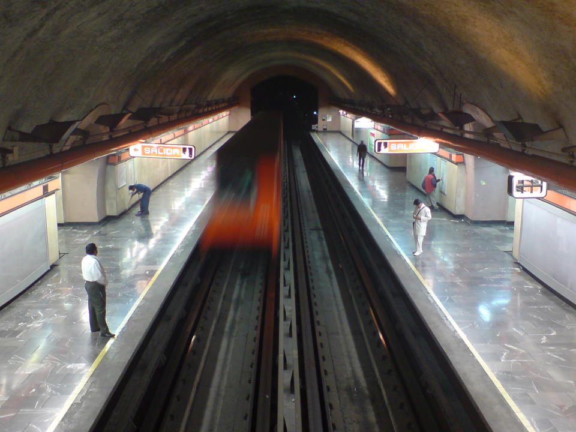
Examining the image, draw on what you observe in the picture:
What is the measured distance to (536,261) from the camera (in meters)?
9.49

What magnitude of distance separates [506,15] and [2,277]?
7561mm

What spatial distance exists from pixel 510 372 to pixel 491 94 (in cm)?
426

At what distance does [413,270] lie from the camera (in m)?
9.77

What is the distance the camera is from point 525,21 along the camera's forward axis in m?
5.14

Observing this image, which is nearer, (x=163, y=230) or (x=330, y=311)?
(x=330, y=311)

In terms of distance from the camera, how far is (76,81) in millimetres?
7863

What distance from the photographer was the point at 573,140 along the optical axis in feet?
22.0

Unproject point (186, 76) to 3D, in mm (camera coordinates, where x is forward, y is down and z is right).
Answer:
(14773, -3788, -2761)

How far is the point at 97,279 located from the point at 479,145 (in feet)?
17.8

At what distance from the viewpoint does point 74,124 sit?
294 inches

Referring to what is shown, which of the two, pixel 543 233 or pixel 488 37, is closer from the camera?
pixel 488 37

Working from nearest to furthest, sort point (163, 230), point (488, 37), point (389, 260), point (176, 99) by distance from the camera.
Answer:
1. point (488, 37)
2. point (389, 260)
3. point (163, 230)
4. point (176, 99)

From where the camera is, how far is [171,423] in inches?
216

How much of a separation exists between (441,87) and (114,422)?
846 cm

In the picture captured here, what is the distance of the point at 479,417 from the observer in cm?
527

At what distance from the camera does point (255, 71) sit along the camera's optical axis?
3644 cm

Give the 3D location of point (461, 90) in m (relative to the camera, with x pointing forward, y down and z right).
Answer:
(9.55, -2.21, 3.04)

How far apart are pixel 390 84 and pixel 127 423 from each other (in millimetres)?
11754

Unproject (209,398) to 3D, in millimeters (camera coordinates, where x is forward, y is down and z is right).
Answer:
(6012, 2019, -865)

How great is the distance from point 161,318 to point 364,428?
11.4ft

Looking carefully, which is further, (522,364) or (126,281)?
(126,281)

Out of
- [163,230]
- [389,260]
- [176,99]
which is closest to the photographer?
[389,260]
